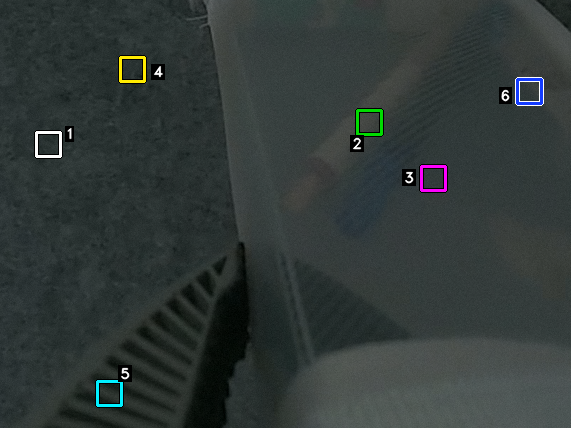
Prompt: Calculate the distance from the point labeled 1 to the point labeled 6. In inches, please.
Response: The estimated distance from the point labeled 6 to the point labeled 1 is 7 in.

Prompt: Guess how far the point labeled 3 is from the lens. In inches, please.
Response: The camera sees the point labeled 3 at a depth of 9 in.

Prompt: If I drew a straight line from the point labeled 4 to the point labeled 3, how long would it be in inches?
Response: distance from the point labeled 4 to the point labeled 3 is roughly 5 in

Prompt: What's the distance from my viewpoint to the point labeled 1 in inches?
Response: Looking through the camera, the point labeled 1 is about 10 in away.

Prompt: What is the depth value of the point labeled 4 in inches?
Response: By my estimate, the point labeled 4 is 10 in from the camera.

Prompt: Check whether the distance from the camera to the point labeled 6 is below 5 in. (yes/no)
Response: No.

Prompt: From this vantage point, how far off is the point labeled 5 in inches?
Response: The point labeled 5 appears at a camera distance of 4 in.

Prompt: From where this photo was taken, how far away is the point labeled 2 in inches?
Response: Along the camera's viewing axis, the point labeled 2 is 9 in out.

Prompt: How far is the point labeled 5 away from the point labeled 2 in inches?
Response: As the crow flies, the point labeled 5 to the point labeled 2 is 6 in.

